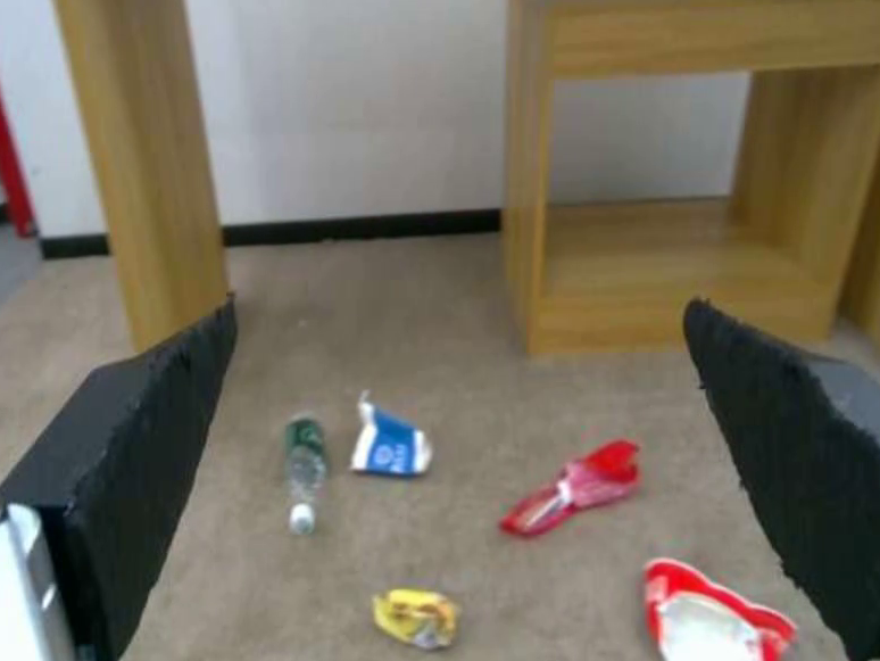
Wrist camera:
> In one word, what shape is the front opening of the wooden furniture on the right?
Rectangular
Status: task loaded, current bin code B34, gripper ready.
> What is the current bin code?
The current bin code is B34.
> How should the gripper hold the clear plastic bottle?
Gently around its middle, without crushing it.
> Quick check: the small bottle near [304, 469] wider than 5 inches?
No.
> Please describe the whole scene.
Several pieces of litter, including a clear bottle and some colorful packaging, lie scattered on a beige-brown floor. Light wooden furniture stands behind them near a white wall with a dark baseboard. Two black gripper fingers reach in from the left and right sides.
